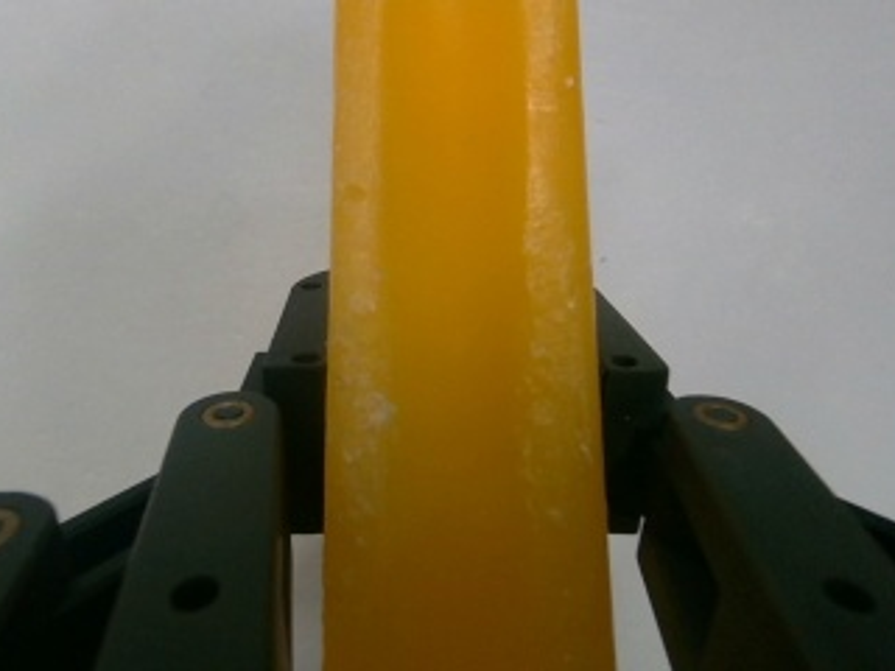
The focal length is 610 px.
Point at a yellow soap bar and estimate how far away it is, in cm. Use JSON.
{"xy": [468, 568], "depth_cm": 6.9}
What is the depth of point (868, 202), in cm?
19.5
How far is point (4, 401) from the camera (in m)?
0.148
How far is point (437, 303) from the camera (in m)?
0.074
